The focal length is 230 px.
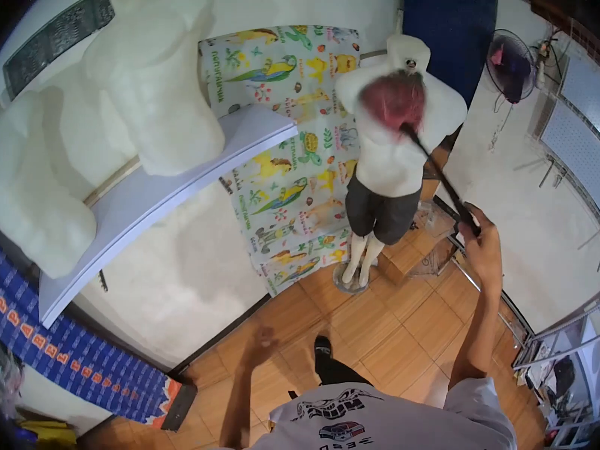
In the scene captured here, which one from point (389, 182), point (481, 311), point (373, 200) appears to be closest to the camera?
point (481, 311)

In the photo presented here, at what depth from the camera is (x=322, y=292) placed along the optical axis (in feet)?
5.32

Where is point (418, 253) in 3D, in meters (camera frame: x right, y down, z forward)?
(0.851, 0.200, 1.490)

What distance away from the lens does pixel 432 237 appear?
1.55 m

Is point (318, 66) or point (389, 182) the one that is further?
point (318, 66)

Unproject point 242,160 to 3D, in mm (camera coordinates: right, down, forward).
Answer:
(-172, -193, 656)

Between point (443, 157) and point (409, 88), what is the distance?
1288 mm

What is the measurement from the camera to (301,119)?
105.3 cm

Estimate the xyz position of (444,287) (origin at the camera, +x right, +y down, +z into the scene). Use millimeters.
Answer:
(1143, 490, 1509)

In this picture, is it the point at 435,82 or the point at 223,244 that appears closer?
the point at 435,82

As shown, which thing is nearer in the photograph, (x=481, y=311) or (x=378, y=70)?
(x=481, y=311)

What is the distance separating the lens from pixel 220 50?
2.098 ft

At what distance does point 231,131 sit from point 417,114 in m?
0.58

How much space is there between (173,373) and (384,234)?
1556 mm

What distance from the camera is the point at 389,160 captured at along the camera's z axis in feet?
2.19

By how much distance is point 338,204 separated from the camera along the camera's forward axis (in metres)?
1.46

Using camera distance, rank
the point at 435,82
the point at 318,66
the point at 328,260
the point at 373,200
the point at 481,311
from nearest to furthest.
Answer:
1. the point at 481,311
2. the point at 435,82
3. the point at 373,200
4. the point at 318,66
5. the point at 328,260

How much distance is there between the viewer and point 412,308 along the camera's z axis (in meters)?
1.45

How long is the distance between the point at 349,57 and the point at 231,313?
171.2 cm

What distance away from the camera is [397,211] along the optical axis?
95.1cm

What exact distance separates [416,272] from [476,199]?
2.416ft

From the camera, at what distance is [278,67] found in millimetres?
829

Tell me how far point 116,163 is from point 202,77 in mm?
446
